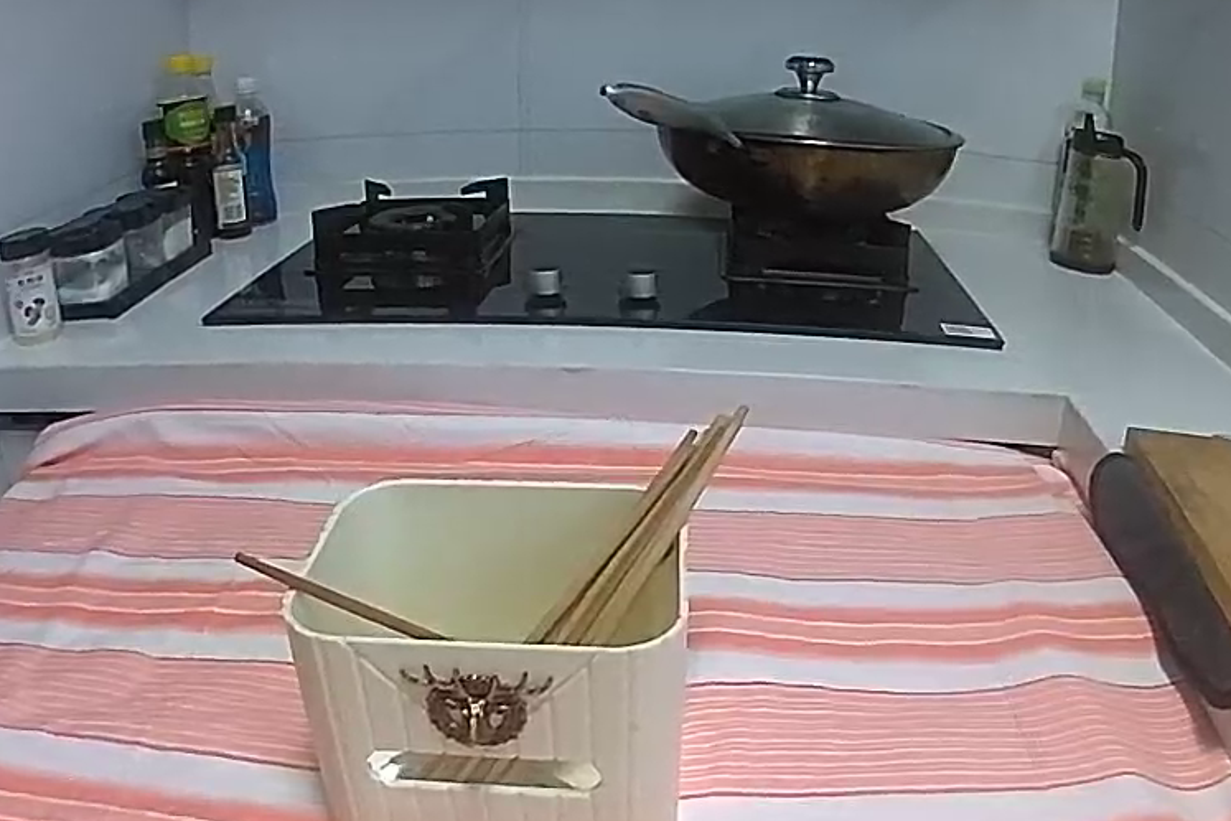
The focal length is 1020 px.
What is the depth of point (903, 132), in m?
0.924
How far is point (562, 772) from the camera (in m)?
0.407
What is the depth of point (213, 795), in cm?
45.9
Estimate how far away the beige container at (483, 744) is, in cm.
40.2
